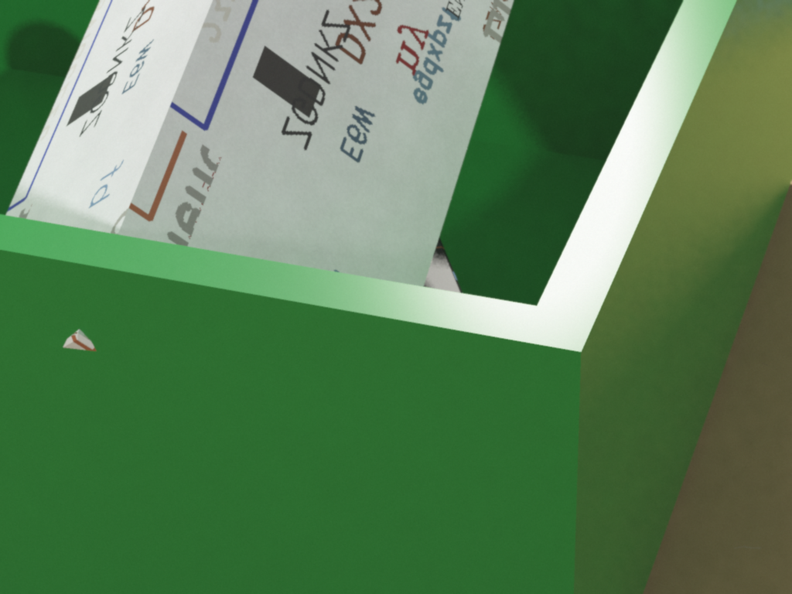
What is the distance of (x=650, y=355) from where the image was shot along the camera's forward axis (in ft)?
1.72

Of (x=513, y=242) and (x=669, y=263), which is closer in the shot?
(x=669, y=263)

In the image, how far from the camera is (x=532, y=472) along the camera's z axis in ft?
1.54

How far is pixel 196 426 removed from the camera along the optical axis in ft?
1.61

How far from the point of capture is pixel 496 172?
2.355 ft

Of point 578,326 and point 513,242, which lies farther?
point 513,242

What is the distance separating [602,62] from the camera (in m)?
0.70

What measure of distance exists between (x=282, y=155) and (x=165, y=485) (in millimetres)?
79

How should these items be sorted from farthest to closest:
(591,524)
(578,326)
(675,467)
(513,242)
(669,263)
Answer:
(513,242), (675,467), (669,263), (591,524), (578,326)

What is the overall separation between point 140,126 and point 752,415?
0.19m

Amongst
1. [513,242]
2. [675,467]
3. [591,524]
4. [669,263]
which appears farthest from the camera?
[513,242]

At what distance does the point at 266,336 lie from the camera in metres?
0.47

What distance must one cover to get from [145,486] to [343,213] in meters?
0.08

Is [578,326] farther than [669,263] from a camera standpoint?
No

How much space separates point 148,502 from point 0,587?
0.05 meters

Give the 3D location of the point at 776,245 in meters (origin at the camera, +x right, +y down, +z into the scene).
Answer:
(0.109, -0.015, 0.692)

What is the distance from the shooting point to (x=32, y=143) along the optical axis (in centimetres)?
73.6

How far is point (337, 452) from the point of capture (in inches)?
18.96

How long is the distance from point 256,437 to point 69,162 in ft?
0.32

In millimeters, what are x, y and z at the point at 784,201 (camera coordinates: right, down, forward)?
(114, -28, 711)

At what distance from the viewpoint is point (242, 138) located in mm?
526

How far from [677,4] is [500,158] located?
2.93 inches

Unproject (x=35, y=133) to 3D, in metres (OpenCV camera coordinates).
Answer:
(-0.110, -0.050, 0.741)
